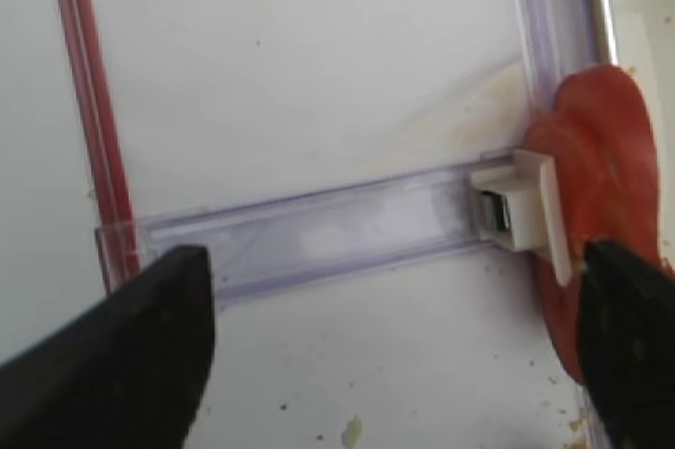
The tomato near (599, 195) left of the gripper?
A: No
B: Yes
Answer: A: No
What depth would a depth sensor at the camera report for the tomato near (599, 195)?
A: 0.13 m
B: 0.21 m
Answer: B: 0.21 m
